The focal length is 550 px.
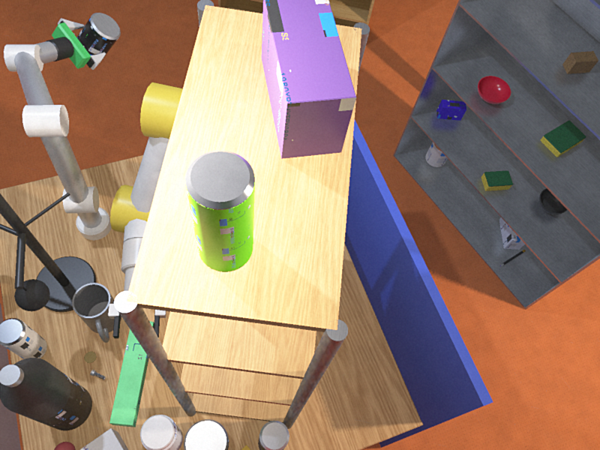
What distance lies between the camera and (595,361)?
1905 mm

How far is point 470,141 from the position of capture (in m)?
1.961

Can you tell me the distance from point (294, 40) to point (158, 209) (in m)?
0.215

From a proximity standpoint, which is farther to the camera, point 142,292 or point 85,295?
point 85,295

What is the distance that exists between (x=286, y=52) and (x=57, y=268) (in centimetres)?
79.6

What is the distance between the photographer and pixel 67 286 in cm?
118.8

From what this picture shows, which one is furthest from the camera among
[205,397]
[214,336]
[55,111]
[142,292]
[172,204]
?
[205,397]

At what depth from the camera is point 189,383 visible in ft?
2.974

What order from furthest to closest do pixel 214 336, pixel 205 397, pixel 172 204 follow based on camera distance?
pixel 205 397
pixel 214 336
pixel 172 204

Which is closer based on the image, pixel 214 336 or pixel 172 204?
pixel 172 204

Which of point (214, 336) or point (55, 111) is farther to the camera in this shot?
point (55, 111)

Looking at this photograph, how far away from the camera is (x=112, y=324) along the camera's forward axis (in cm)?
114.2

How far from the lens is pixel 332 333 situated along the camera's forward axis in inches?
20.05

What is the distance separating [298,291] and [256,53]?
0.301 m

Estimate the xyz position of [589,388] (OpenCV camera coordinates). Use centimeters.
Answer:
(97.6, 55.3, 185.9)

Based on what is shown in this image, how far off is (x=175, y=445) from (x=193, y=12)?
202.1 cm

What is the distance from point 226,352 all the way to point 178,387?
18.0cm

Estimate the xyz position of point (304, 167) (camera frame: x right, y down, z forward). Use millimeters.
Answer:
(4, -61, 588)

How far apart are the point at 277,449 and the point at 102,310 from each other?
489mm

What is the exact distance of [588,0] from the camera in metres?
1.486

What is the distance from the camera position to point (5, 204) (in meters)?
0.876

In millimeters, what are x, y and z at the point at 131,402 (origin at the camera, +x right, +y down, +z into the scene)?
(-297, 313, 971)

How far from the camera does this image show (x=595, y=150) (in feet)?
5.474
